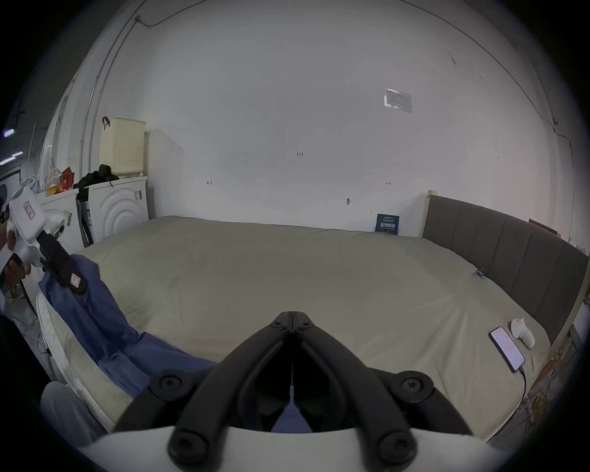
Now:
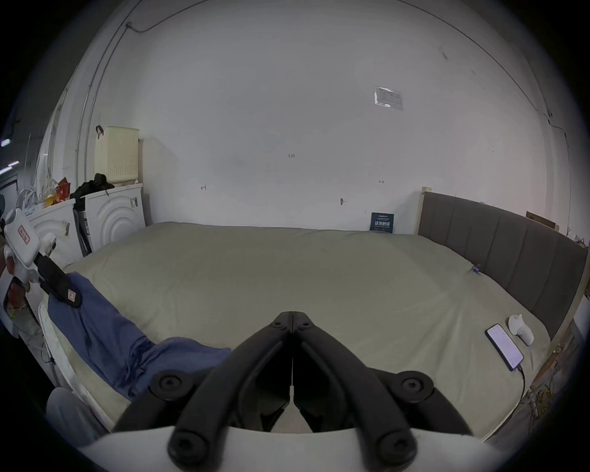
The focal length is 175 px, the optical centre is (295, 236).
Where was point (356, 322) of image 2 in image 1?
[364, 321]
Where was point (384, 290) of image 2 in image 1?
[391, 291]
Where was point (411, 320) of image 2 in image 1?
[417, 321]
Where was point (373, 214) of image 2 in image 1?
[379, 215]
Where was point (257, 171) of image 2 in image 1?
[264, 167]
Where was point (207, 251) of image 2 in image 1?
[212, 246]
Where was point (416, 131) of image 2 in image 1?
[424, 135]
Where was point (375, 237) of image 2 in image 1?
[381, 238]
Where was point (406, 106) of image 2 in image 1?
[414, 108]
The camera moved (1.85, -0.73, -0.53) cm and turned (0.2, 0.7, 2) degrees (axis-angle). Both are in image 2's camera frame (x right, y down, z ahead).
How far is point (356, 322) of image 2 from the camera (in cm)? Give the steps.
Same point in image 1: (364, 321)
Lens distortion: too large to triangulate
Depth ≈ 35.2 cm
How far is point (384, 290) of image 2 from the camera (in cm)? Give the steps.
Same point in image 1: (391, 291)
Lens distortion: too large to triangulate
Depth ≈ 46.0 cm
